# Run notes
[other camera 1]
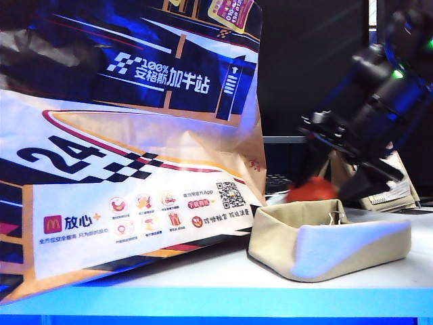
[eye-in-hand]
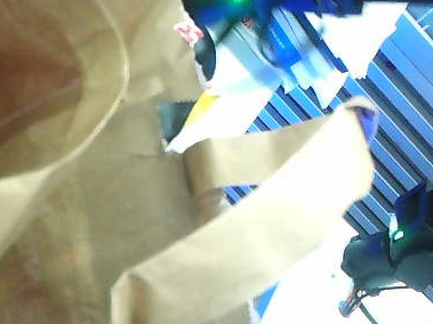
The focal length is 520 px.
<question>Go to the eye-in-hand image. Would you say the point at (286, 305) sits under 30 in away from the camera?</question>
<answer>Yes.</answer>
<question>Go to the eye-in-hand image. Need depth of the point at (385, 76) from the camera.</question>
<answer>Estimated at 39 in.</answer>
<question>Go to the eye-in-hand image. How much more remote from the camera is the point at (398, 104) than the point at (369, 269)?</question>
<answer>Something like 18 in.</answer>
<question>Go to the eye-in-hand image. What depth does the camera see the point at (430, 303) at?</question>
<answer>Roughly 27 in from the viewpoint.</answer>
